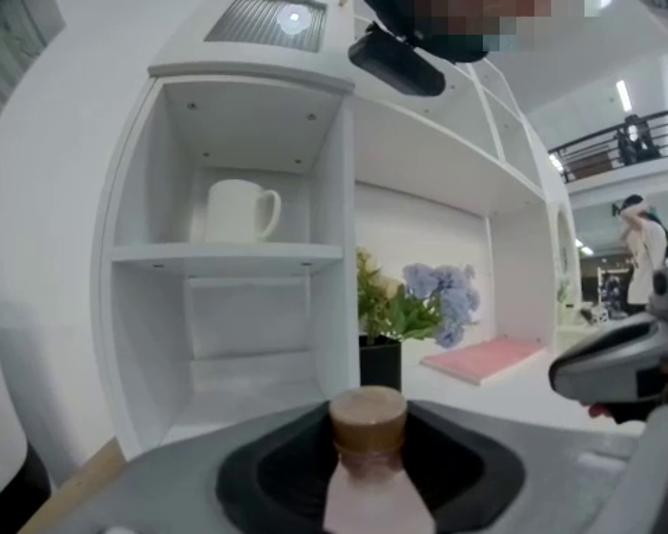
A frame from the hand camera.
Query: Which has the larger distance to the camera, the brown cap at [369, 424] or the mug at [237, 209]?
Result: The mug
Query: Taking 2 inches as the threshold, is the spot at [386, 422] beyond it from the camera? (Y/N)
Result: Y
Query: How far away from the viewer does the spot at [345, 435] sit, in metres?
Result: 0.076 metres
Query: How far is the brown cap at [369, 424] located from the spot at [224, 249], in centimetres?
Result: 19.8 centimetres
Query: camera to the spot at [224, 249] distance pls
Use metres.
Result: 0.202 metres
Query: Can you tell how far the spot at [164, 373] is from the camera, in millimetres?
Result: 240 millimetres
